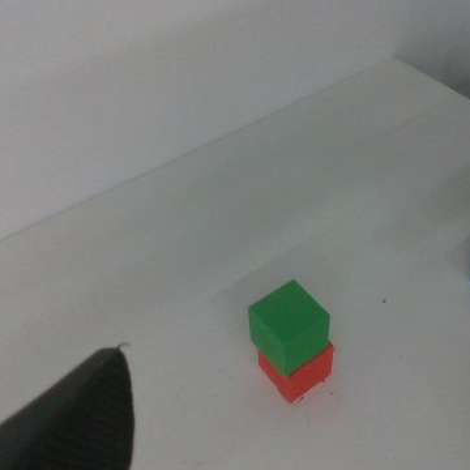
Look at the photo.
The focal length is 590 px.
Input: Based on this wrist cam shot, is the red cube at (x=312, y=372) left of where the TCP is now? Reply YES or NO.
Output: NO.
